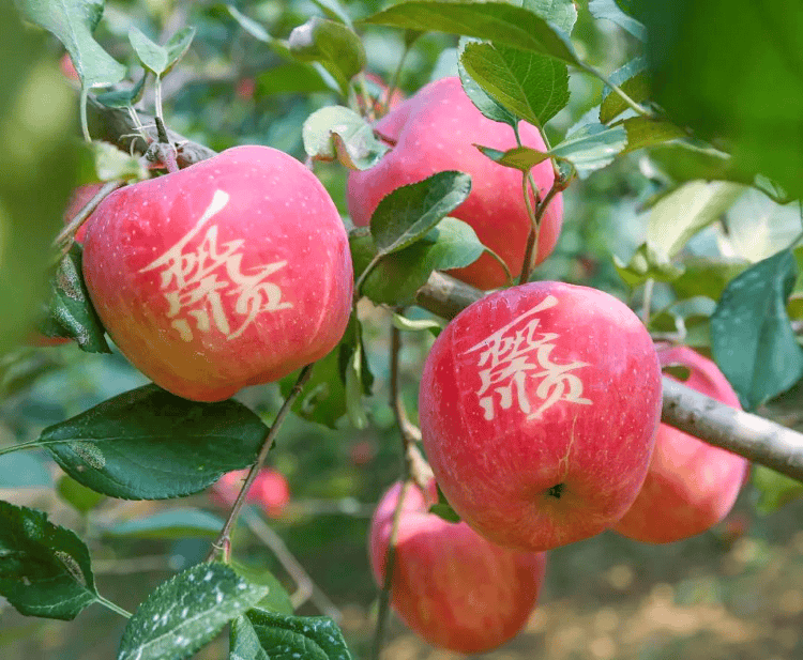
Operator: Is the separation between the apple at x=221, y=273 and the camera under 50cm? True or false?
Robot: True.
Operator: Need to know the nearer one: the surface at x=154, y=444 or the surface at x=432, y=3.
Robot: surface at x=432, y=3
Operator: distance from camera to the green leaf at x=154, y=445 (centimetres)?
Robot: 38.7
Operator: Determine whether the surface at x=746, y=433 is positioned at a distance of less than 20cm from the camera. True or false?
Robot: False.
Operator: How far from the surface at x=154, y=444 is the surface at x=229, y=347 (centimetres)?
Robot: 5.8
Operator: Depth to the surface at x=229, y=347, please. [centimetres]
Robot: 35.2
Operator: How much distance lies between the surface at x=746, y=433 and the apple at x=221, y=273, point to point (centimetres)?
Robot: 19.1
